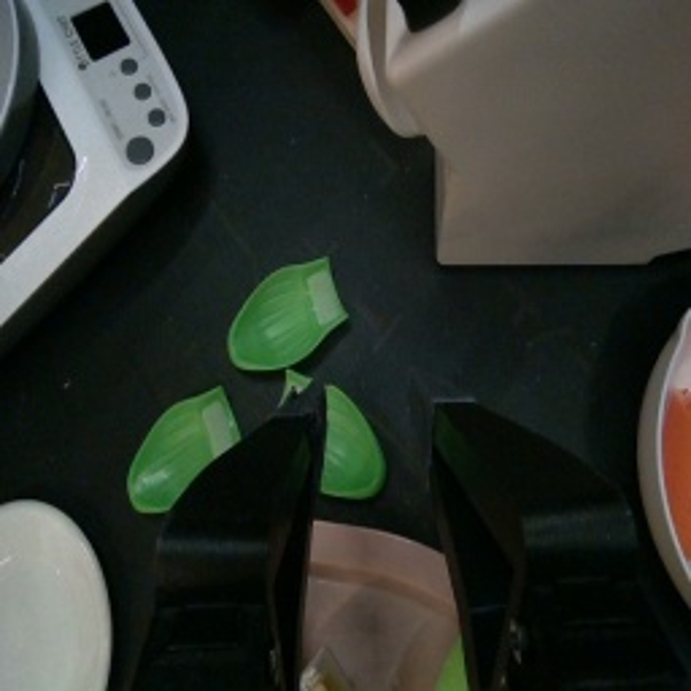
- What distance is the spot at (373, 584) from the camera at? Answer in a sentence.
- The distance between the lens and the spot at (373, 584) is 180 mm.
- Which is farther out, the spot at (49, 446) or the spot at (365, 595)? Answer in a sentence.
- Between the spot at (365, 595) and the spot at (49, 446), the one that lies farther from the camera is the spot at (49, 446).
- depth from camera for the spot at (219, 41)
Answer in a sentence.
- Along the camera's viewing axis, the spot at (219, 41) is 260 mm out.
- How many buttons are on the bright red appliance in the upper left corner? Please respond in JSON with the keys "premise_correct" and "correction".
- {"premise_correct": false, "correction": "The appliance in the upper left corner is white, not bright red; four round grey buttons are visible on it."}
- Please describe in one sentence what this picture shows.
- The picture shows a dark surface viewed from above between two black gripper jaws, with several green, leaf-like pieces near the centre surrounded by a white appliance with buttons, a large pale object and parts of several dishes.
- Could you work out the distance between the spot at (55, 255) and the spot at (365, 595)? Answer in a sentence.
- The vector from the spot at (55, 255) to the spot at (365, 595) has a length of 182 mm.
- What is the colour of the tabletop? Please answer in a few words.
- Black or very dark grey.
